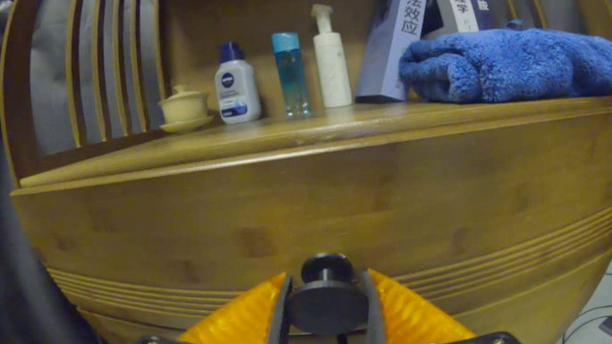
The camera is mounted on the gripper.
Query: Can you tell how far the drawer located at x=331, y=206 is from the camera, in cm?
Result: 14 cm
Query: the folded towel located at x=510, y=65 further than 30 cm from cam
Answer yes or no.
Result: no
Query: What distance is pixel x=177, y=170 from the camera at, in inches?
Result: 6 in
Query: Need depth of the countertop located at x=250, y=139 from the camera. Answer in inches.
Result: 6 in
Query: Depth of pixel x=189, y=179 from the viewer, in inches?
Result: 6 in
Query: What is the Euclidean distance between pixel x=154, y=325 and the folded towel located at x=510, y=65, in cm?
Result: 31 cm
